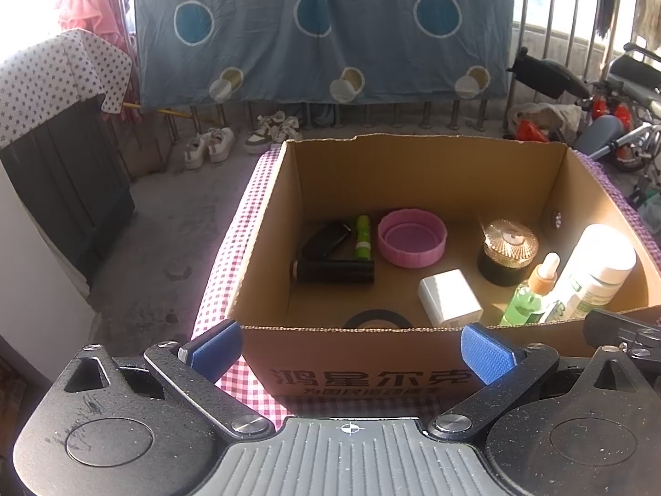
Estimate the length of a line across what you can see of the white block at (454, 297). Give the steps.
Actual size: about 4.4 cm
Edges: (425, 311), (472, 290)
Apparent size = sqrt((472 - 425)^2 + (311 - 290)^2) = 51 px
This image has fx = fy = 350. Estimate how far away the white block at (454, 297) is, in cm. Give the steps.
Distance = focal length * actual size / apparent size = 350 * 4.4 / 51 = 30.2 cm
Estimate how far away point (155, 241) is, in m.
1.05
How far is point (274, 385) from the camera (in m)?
0.23
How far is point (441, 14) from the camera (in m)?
1.16
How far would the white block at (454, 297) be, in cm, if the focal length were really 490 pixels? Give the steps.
Distance = focal length * actual size / apparent size = 490 * 4.4 / 51 = 42.3 cm
